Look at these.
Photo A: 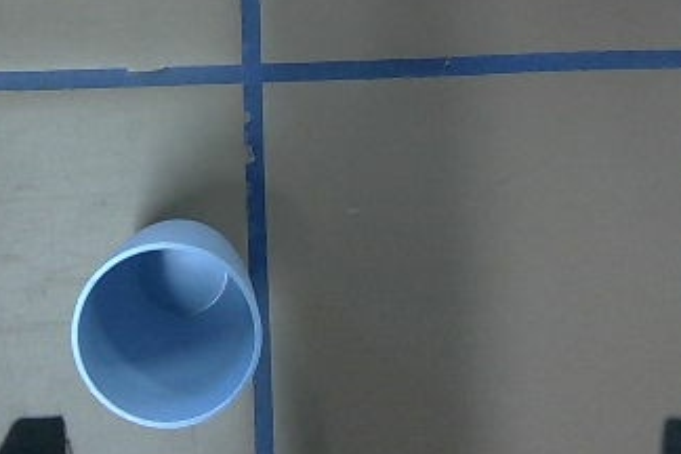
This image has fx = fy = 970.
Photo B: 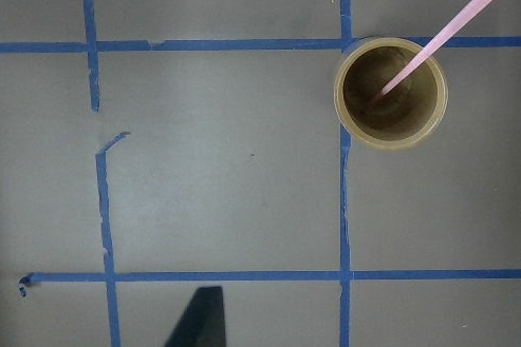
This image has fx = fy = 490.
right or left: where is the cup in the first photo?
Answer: left
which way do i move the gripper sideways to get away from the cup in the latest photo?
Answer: left
